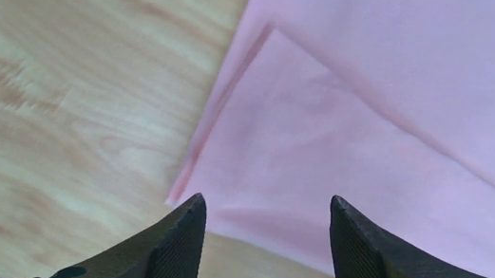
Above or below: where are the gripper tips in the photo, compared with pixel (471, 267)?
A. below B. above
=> B.
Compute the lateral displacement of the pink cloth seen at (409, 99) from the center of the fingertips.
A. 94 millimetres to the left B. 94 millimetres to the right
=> B.
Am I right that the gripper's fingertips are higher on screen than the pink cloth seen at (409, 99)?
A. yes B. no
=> B.
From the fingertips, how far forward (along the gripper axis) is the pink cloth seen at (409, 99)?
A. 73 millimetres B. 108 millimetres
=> B.
